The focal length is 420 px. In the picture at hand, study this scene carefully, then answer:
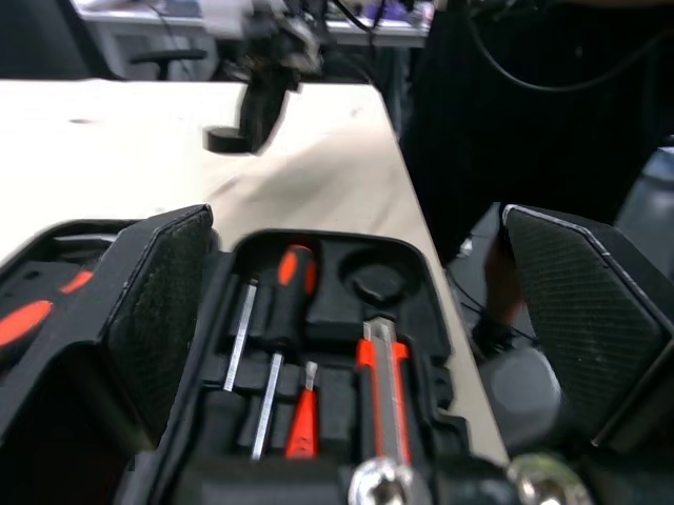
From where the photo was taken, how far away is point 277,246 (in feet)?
1.03

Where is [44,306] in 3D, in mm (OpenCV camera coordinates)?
(-181, 33, 252)

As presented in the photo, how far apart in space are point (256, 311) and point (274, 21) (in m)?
0.20

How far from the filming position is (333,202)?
0.40 meters

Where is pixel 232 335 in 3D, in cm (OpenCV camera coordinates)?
(-6.4, 5.0, 25.1)

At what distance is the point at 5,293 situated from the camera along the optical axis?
0.895 feet

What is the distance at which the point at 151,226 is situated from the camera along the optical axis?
7.5cm

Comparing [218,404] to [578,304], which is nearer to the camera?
[578,304]

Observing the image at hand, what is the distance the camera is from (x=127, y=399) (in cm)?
6.1

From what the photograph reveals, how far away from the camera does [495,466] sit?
6.0cm

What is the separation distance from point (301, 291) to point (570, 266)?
21.0cm

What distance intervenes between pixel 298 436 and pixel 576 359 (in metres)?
0.16

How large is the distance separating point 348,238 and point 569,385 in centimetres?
24.3

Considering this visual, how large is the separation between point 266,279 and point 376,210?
0.14m

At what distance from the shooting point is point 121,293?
6.0 cm

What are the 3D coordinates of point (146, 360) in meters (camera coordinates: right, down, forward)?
(-0.030, 0.017, 0.065)

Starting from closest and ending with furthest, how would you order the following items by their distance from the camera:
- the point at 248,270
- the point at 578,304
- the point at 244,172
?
the point at 578,304 → the point at 248,270 → the point at 244,172

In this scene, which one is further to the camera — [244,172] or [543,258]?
[244,172]

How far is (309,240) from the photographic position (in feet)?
1.03

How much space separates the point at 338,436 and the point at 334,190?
26.7cm

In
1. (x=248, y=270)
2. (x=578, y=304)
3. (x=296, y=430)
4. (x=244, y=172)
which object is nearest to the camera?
(x=578, y=304)

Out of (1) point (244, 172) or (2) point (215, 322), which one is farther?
(1) point (244, 172)

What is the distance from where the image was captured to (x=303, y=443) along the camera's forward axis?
19.9cm
